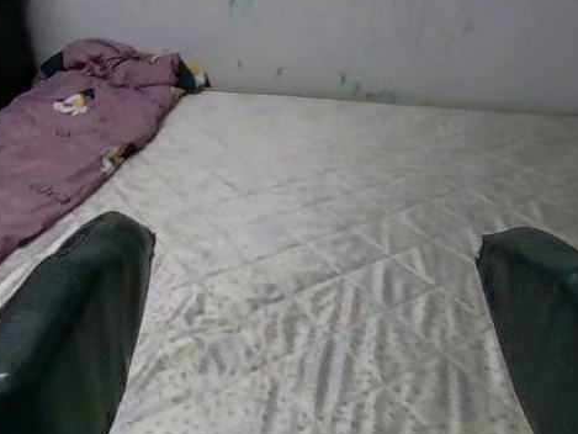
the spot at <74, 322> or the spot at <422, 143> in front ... the spot at <74, 322>
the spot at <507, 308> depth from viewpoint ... 0.095m
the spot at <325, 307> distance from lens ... 0.682m
